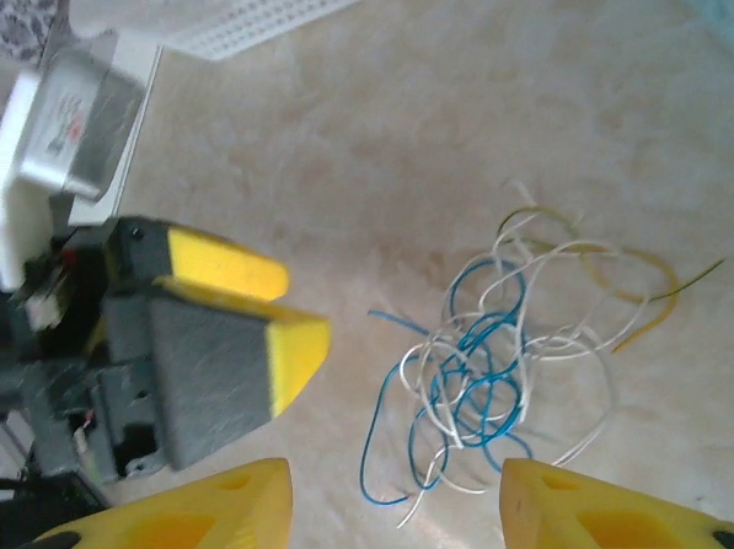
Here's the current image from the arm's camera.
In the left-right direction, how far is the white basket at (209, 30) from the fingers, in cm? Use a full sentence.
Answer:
The side offset from the fingertips to the white basket at (209, 30) works out to 13.8 cm to the left.
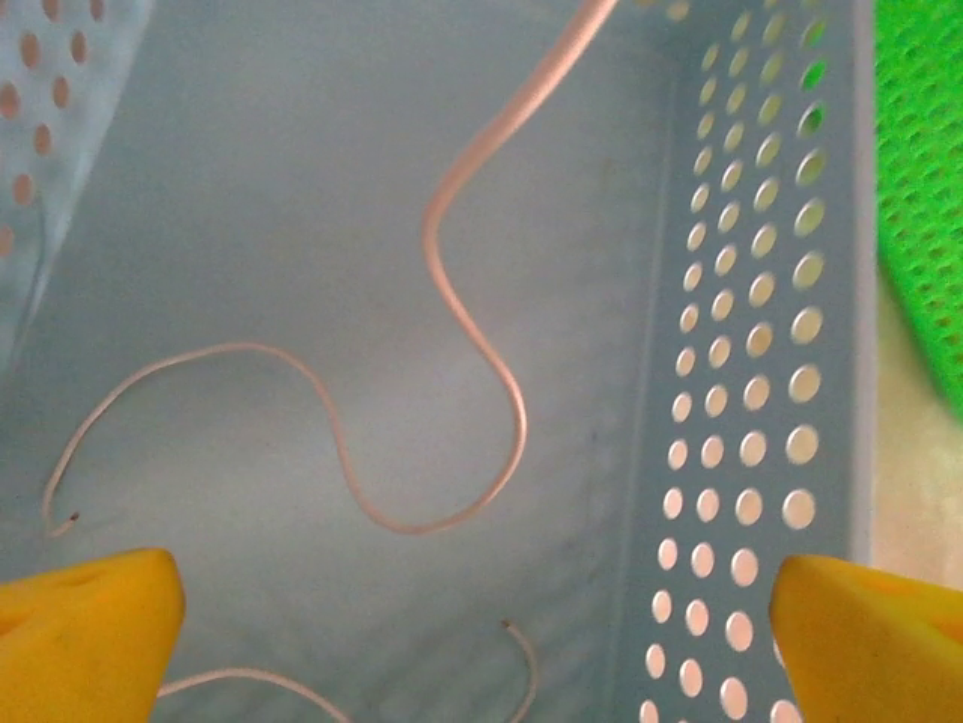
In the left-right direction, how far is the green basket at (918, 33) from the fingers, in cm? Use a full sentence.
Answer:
The side offset from the fingertips to the green basket at (918, 33) works out to 14.6 cm to the right.
